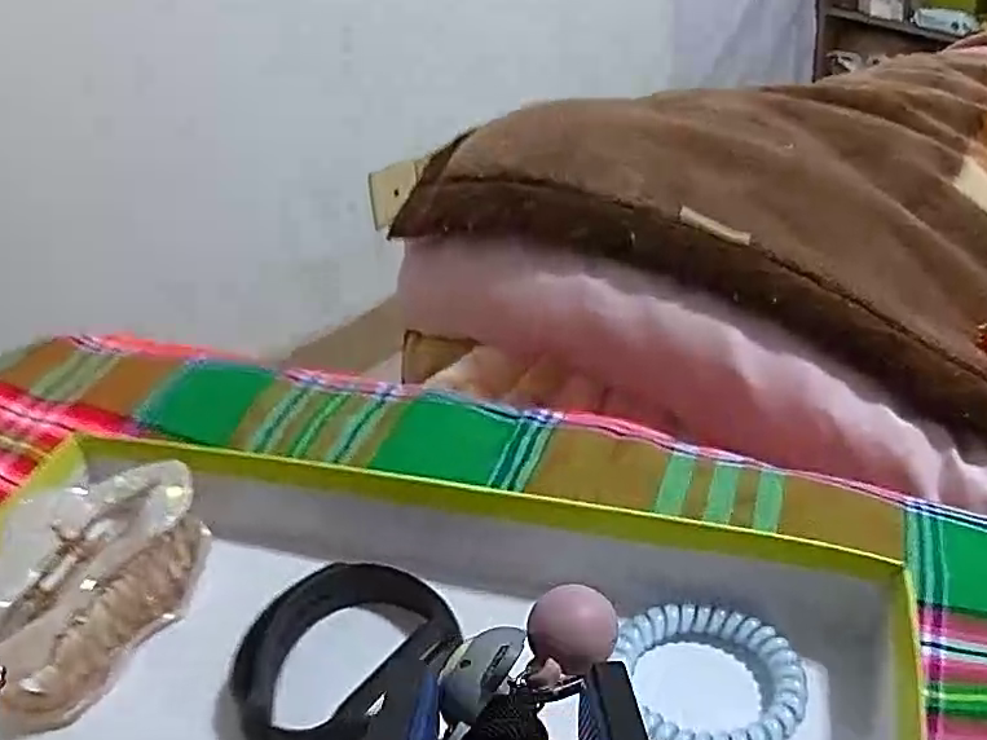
Query: Of the brown blanket at (x=898, y=206) and the pink bead at (x=574, y=626), which is a longer way from the camera?
Result: the brown blanket
